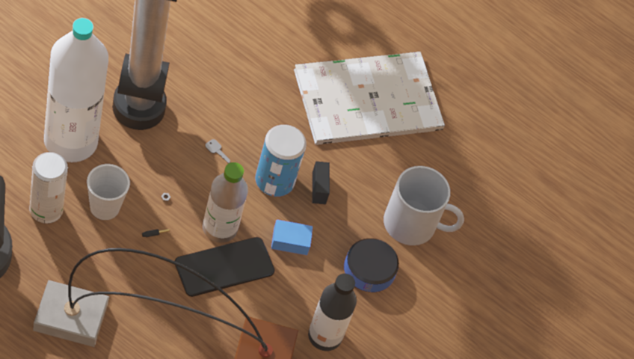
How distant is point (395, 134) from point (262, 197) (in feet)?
0.890

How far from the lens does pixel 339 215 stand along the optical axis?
302.1 cm

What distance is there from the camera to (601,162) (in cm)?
316.9

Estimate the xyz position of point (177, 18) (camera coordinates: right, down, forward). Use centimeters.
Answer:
(-24.1, -27.9, 317.8)

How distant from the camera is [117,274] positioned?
2892 millimetres

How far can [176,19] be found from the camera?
317.7 cm

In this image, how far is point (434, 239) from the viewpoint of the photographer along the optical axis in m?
3.027

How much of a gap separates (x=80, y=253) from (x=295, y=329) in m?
0.367

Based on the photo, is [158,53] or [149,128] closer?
[158,53]

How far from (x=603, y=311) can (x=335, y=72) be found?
611 mm

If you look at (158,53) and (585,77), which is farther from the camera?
(585,77)

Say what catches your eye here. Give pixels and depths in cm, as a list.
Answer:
- bottle (333, 313): 278.1 cm

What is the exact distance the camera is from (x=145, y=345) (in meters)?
2.834

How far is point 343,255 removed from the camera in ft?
9.782

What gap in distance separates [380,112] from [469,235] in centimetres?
26.5

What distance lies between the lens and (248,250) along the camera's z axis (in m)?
2.946

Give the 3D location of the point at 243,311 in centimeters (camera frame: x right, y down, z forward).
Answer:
(-11.1, 19.9, 277.6)

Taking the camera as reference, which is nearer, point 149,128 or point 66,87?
point 66,87
